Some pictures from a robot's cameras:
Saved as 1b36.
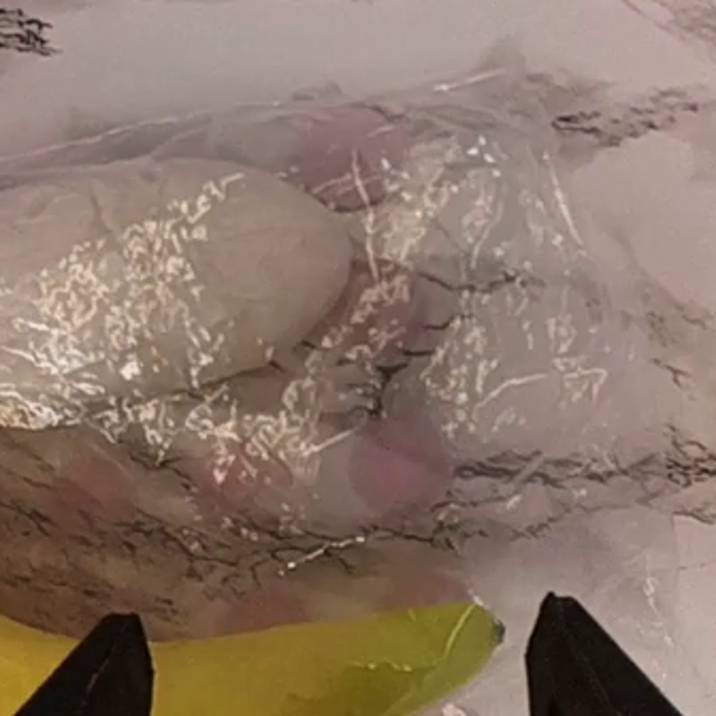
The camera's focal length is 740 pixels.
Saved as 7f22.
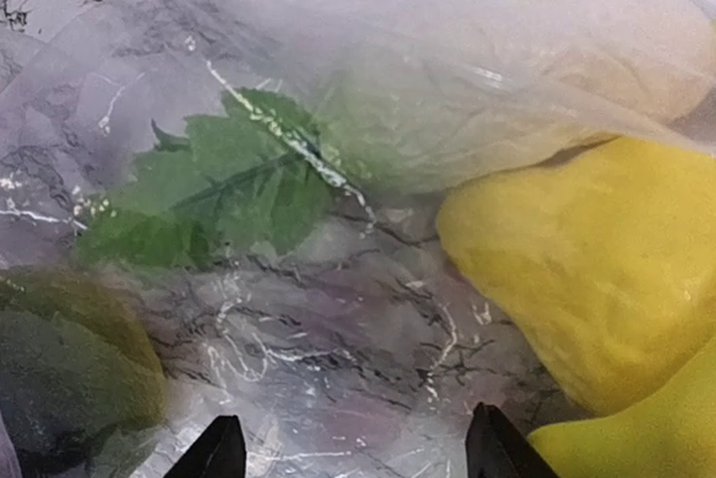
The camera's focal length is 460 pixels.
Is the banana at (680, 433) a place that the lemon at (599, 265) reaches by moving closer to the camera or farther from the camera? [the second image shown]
closer

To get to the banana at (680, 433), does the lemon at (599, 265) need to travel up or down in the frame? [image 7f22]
down

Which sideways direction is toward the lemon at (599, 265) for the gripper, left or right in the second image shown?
right

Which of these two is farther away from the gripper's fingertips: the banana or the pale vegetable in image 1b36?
the pale vegetable

